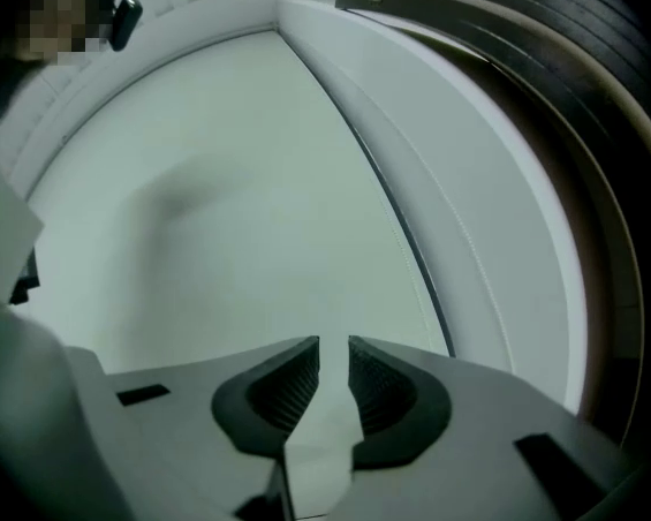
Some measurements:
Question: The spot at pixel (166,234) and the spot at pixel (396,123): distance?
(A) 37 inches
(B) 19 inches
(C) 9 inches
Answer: B

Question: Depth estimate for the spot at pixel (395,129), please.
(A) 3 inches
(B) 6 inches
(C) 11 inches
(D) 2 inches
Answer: C

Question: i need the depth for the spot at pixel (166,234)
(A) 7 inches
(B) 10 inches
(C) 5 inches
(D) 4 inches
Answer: B

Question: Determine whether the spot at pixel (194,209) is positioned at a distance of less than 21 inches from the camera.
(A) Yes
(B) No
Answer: A

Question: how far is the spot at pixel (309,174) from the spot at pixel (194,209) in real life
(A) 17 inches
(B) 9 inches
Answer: B

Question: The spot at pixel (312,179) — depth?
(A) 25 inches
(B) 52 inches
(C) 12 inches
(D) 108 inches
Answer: C

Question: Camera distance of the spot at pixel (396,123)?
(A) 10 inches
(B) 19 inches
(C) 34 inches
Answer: A

